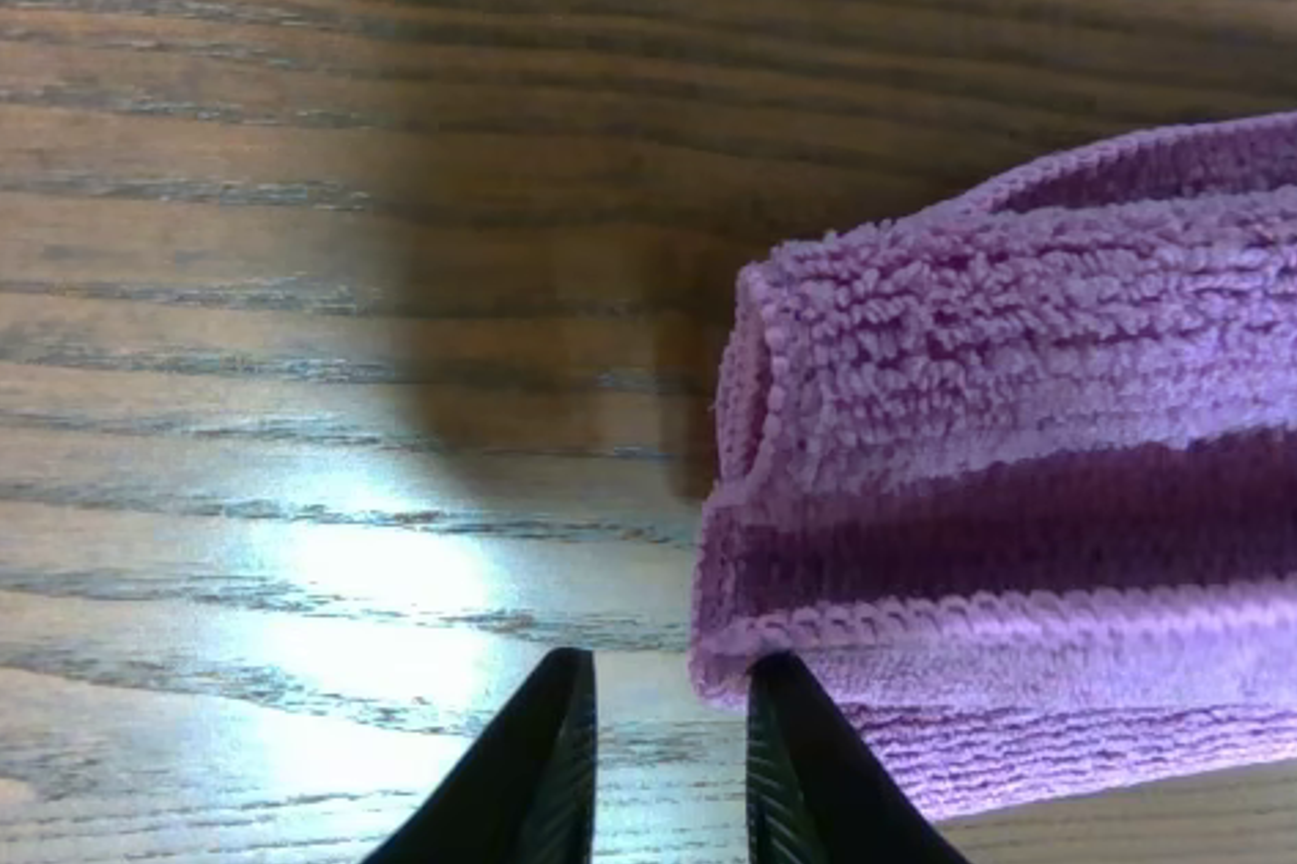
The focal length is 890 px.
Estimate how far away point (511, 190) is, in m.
0.113
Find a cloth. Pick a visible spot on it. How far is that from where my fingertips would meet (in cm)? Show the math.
Where the fingertips would meet: at (655, 691), depth ~ 9.5 cm
Cloth: at (1117, 528), depth ~ 10.0 cm
Forward = object depth - fingertip depth = 10.0 - 9.5 = 0.5 cm
Right of the fingertips ~ 5.2 cm
Down from the fingertips ~ -1.7 cm
Straight-line distance = sqrt(forward**2 + right**2 + down**2) = sqrt(0.5**2 + 5.2**2 + (-1.7)**2) = 5.5 cm
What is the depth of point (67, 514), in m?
0.117
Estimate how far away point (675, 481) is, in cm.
12.5
